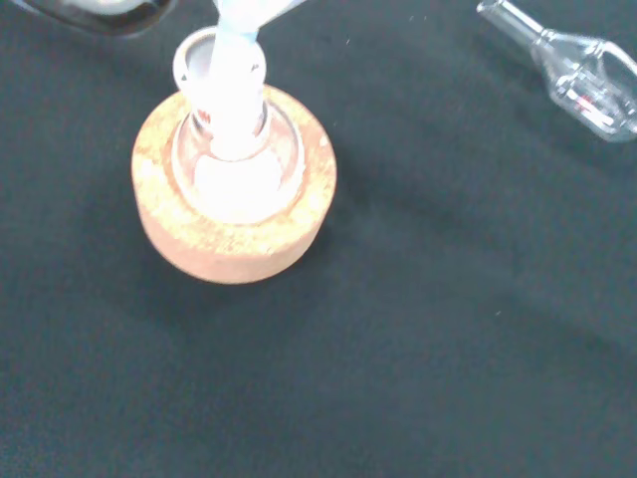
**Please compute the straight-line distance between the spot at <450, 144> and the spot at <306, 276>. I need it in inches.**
4.0

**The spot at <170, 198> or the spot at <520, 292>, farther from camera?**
spot at <520, 292>

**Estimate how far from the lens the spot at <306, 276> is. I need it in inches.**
10.0

